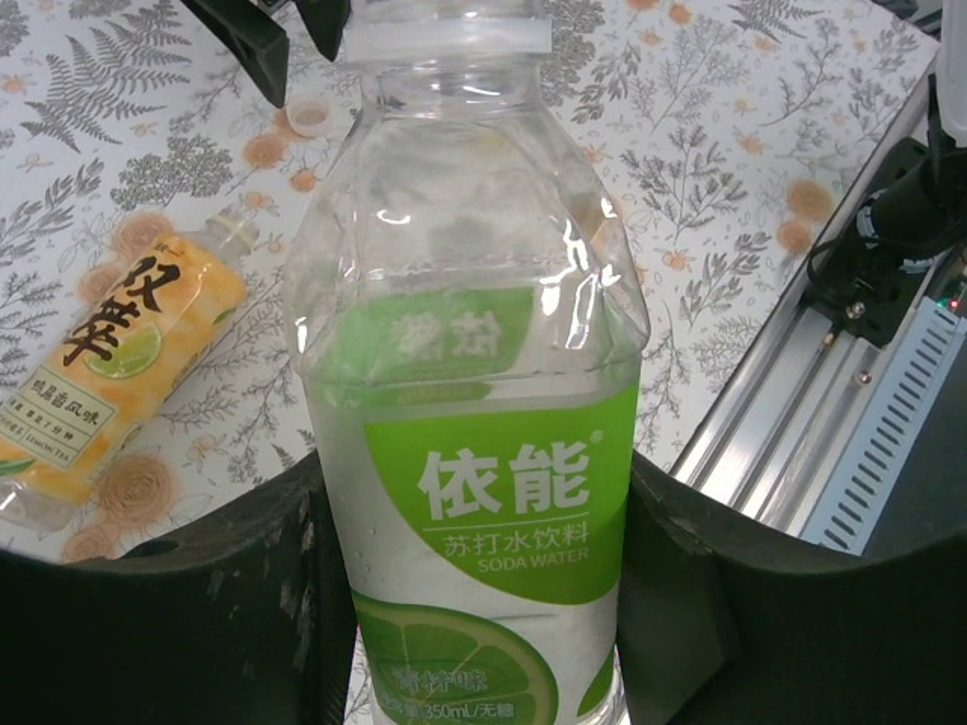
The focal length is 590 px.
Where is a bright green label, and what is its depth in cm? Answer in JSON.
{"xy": [515, 494], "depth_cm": 9.0}
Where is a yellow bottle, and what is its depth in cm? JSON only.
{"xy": [106, 381], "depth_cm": 31.4}
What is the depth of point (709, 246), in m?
0.454
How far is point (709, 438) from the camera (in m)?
0.403
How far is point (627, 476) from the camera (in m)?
0.100
